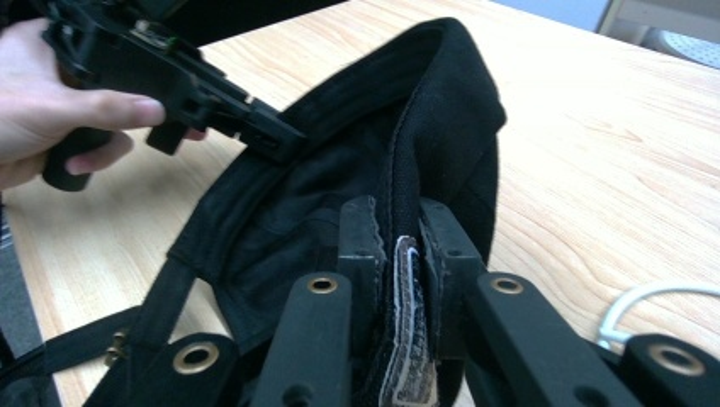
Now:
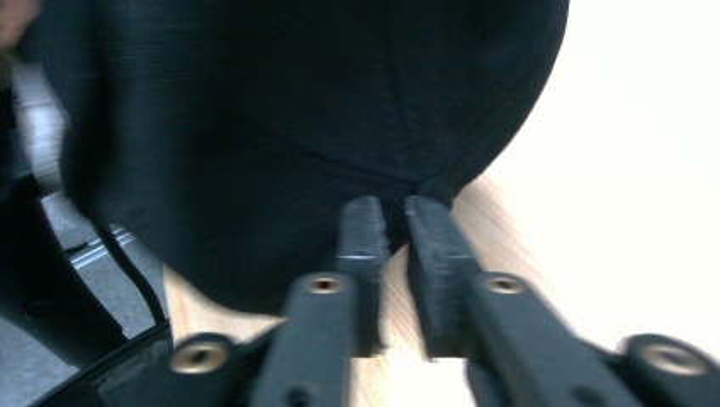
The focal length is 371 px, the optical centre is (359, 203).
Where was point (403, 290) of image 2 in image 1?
hidden
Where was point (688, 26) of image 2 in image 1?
[514, 67]
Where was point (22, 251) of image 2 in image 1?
out of view
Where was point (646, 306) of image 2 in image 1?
hidden
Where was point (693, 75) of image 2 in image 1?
[518, 106]
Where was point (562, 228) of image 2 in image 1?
hidden
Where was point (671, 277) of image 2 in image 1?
[504, 260]
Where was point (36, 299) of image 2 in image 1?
out of view
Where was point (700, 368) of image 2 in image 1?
on the gripper
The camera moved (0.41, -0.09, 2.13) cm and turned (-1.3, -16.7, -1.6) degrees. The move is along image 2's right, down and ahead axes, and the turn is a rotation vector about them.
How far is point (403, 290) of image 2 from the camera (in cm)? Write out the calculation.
In image 1: hidden, so can't triangulate
Depth ≈ 19.0 cm
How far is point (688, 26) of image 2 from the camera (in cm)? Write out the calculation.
In image 1: (514, 67)
Lens distortion: small
With the camera's turn undone = (514, 67) rotated by (1.3, 16.7, 1.6) degrees = (671, 36)
Parallax in x = 671 - 688 = -17 px
Pixels from centre = 671 - 359 = 312 px
Depth = (focal length × move right - pixels from centre × move ahead) / parallax = (371 × 0.41 - 312 × 2.13) / (-17) = (152.11 - 664.56) / (-17) = -512.45 / (-17) = 30.1 cm
